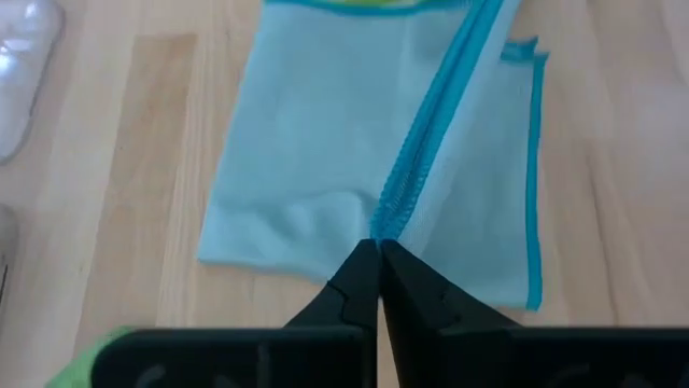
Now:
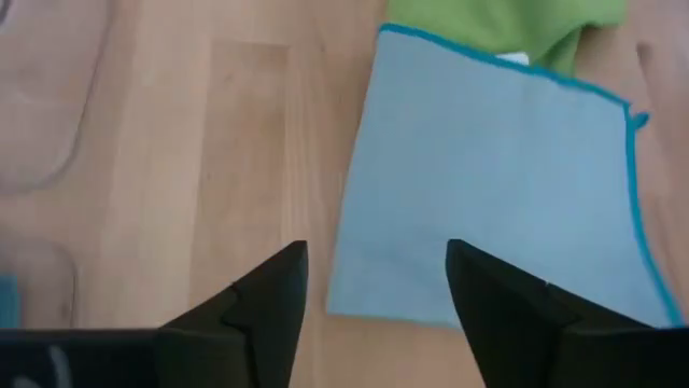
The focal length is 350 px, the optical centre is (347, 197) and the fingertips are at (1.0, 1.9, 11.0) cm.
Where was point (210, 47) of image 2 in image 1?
[132, 44]
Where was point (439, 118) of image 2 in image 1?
[320, 75]
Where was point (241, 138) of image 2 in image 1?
[150, 117]
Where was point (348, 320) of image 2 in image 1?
[217, 266]
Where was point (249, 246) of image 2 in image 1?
[146, 203]
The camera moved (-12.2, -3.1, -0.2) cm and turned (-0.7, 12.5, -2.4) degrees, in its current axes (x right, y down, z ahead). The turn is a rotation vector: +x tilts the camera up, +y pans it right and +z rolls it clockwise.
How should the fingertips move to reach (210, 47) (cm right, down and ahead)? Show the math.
Same point in image 1: (132, 44)
Lens distortion: small
With the camera's turn undone = (132, 44) rotated by (0.7, -12.5, 2.4) degrees = (15, -2)
Disparity in x = 15 - 210 = -195 px
Pixels from centre = 15 - 347 = -332 px
Depth = (focal length * move right - pixels from centre * move ahead) / disparity = (350 * (-12.2) - (-332) * (-0.2)) / (-195) = (-4270 - 66.4) / (-195) = -4336.4 / (-195) = 22.2 cm
Right of the camera = (x - centre x) * depth / focal length = (210 - 347) * 22.2 / 350 = -8.7 cm
Down from the camera = (y - centre y) * depth / focal length = (47 - 197) * 22.2 / 350 = -9.5 cm
Offset = (right, down, depth) - fingertips = (-8.7, -9.5, 22.2) - (1.0, 1.9, 11.0) = (-9.7, -11.4, 11.2) cm
Between the fingers? no
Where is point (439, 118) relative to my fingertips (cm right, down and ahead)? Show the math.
Same point in image 1: (320, 75)
Lens distortion: small
With the camera's turn undone = (320, 75) rotated by (0.7, -12.5, 2.4) degrees = (246, 62)
Disparity in x = 246 - 439 = -193 px
Pixels from centre = 246 - 347 = -101 px
Depth = (focal length * move right - pixels from centre * move ahead) / disparity = (350 * (-12.2) - (-101) * (-0.2)) / (-193) = (-4270 - 20.2) / (-193) = -4290.2 / (-193) = 22.2 cm
Right of the camera = (x - centre x) * depth / focal length = (439 - 347) * 22.2 / 350 = 5.8 cm
Down from the camera = (y - centre y) * depth / focal length = (118 - 197) * 22.2 / 350 = -5.0 cm
Offset = (right, down, depth) - fingertips = (5.8, -5.0, 22.2) - (1.0, 1.9, 11.0) = (4.8, -6.9, 11.2) cm
Between the fingers? no
